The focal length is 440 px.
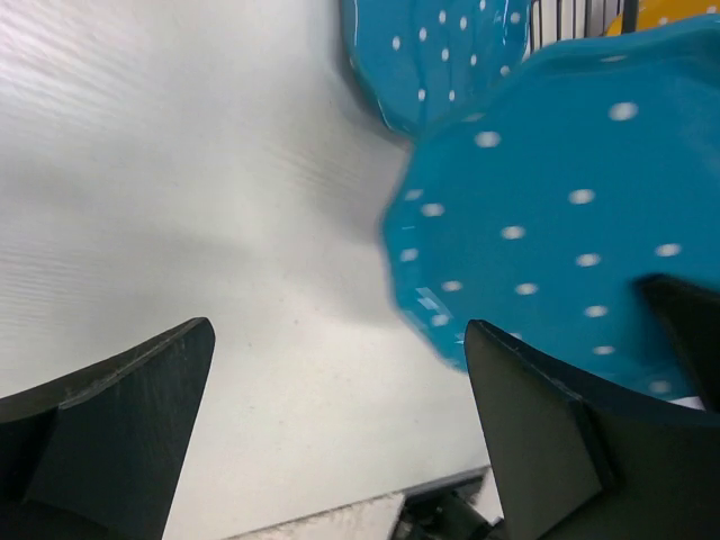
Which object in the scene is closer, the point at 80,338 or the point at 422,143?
the point at 422,143

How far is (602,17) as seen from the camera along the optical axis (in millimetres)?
474

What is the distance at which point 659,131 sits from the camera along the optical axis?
0.16 m

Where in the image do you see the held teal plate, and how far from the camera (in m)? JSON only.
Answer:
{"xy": [563, 203], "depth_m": 0.191}

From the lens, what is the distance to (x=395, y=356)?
1.415 ft

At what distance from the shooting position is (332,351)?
37.2 cm

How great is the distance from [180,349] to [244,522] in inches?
12.30

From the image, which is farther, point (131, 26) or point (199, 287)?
point (199, 287)

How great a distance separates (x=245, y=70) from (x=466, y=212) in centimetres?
15.2

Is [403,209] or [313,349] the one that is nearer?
[403,209]

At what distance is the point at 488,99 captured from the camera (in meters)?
0.16

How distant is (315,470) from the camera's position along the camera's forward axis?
407 mm

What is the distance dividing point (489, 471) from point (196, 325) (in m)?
0.65

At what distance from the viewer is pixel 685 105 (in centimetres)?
15.7

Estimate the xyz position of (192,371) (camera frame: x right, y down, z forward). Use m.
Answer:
(-0.049, 0.029, 0.133)

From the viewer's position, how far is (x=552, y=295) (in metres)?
0.21

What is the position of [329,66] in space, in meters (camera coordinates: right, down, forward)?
(-0.017, -0.137, 0.285)

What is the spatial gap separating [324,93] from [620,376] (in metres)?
0.24
